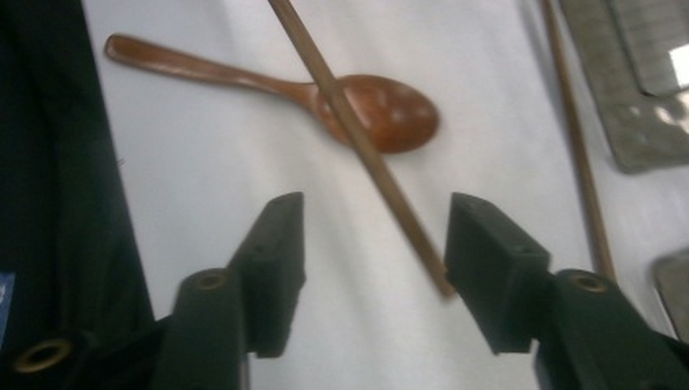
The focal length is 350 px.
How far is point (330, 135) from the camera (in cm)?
19.6
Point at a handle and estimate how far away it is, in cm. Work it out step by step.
Location: (137, 52)
Opposite edges: (105, 44), (307, 97)
Apparent size = √((307 − 105)² + (97 − 44)²) = 209 px
Physical size ≈ 11.3 cm
Distance from the camera = focal length × physical size / apparent size = 350 × 11.3 / 209 = 18.9 cm
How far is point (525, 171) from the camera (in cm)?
19.8
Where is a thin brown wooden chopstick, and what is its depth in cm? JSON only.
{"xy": [431, 267], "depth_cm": 19.2}
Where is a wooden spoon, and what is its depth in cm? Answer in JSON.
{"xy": [395, 111], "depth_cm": 17.8}
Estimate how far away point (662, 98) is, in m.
0.161
